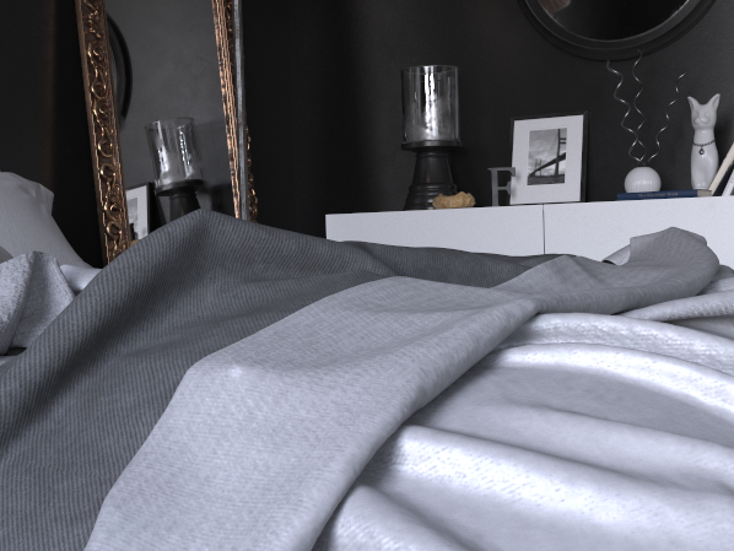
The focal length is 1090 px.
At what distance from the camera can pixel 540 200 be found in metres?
4.62

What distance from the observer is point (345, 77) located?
5142mm

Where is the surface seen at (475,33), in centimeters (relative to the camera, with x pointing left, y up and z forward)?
(-48, 107, 483)

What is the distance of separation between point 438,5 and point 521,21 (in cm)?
40

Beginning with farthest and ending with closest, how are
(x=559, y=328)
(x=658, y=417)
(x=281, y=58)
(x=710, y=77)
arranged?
(x=281, y=58)
(x=710, y=77)
(x=559, y=328)
(x=658, y=417)

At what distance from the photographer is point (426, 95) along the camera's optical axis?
15.2 ft

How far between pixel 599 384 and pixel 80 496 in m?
0.44

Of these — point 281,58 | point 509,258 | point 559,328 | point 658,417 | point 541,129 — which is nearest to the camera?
point 658,417

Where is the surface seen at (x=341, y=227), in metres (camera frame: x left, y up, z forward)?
(0.10, 0.20, 4.44)

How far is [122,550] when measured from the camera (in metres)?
0.75

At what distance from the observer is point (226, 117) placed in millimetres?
4604

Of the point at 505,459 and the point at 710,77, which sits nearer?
the point at 505,459

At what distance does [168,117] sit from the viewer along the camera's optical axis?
13.9 feet

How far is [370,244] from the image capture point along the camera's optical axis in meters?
1.38

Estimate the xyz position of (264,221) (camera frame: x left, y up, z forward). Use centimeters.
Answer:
(48, 25, 504)

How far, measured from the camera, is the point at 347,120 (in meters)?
5.15

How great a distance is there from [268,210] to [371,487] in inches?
171

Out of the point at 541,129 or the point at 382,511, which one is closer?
the point at 382,511

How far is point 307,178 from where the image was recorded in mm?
5260

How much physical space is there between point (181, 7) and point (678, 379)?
379 centimetres

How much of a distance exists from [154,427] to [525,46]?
4.09 metres

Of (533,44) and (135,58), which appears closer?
(135,58)

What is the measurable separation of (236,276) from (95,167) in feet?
9.22
